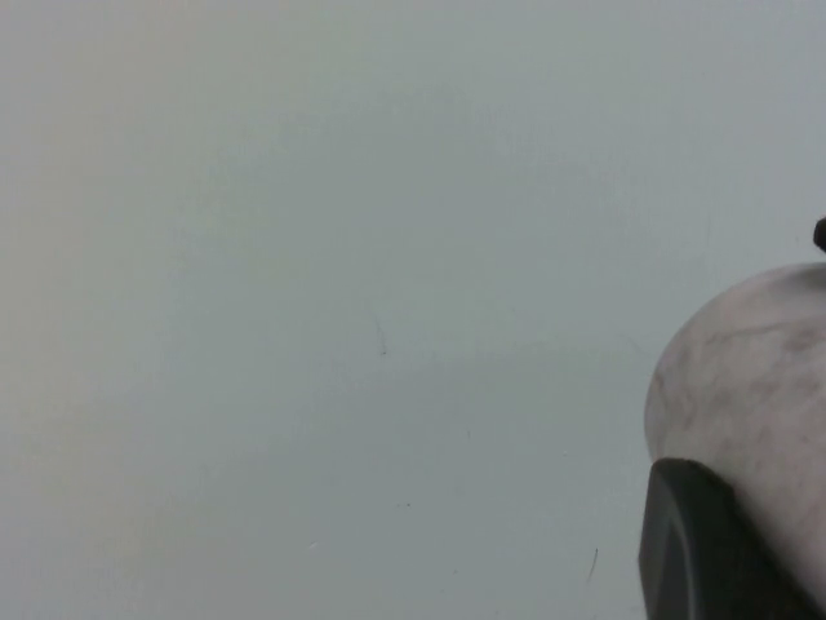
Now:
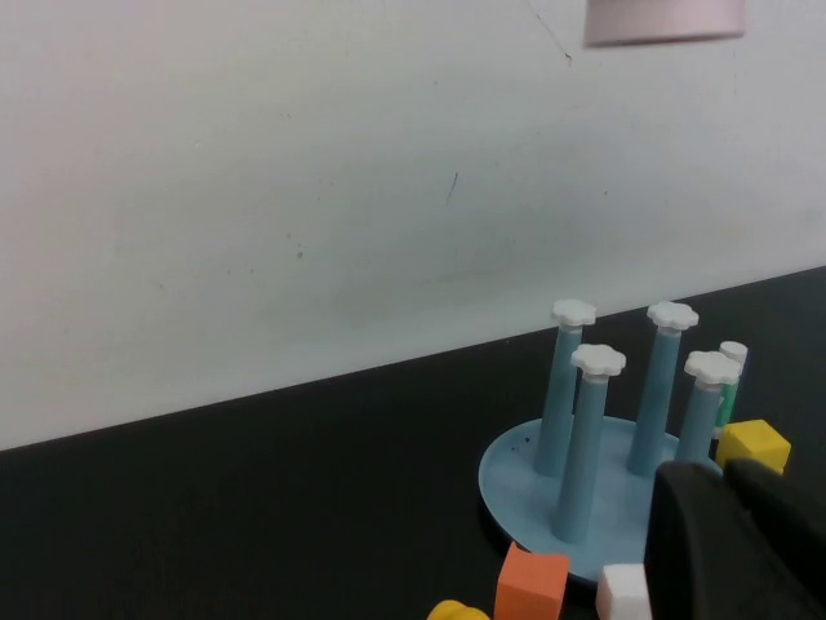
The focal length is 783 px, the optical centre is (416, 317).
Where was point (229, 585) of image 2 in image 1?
out of view
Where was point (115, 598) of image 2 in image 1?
out of view
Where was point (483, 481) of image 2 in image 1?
out of view
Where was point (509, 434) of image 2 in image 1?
out of view
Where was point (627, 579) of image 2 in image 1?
out of view
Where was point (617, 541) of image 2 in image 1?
out of view
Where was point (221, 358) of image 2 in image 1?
out of view
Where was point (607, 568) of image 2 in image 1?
out of view
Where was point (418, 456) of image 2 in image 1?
out of view
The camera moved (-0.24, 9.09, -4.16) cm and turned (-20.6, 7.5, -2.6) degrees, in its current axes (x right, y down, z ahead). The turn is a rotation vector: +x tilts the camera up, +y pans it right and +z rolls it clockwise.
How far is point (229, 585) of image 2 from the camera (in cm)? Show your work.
Match in image 1: out of view, so can't triangulate
Depth by eye ≈ 45.4 cm
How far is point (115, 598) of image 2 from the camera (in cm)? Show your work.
Match in image 1: out of view, so can't triangulate
Depth by eye ≈ 43.9 cm
